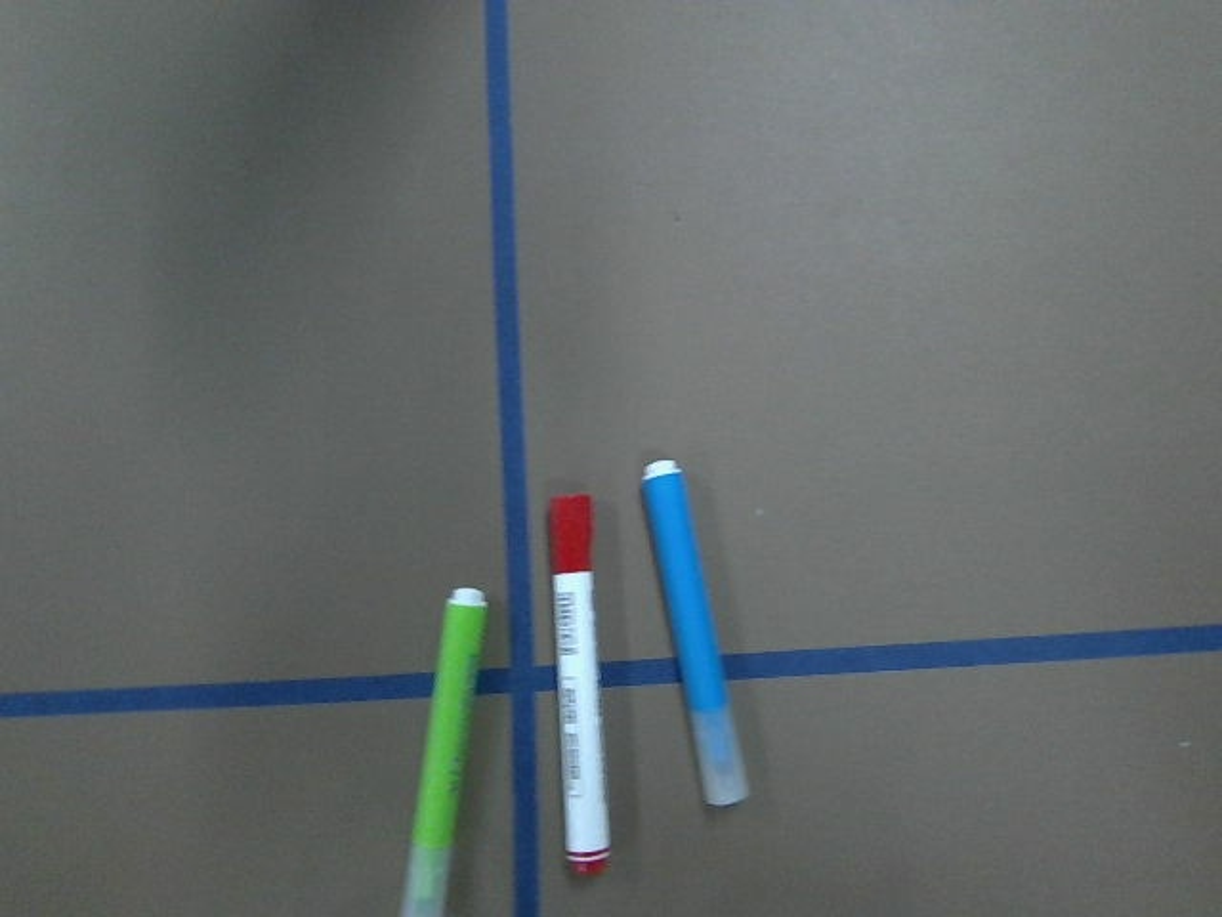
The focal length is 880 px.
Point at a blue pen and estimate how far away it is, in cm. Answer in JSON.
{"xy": [722, 778], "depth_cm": 33.5}
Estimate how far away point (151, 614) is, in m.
0.37
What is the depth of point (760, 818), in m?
0.34
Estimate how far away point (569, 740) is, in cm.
33.9
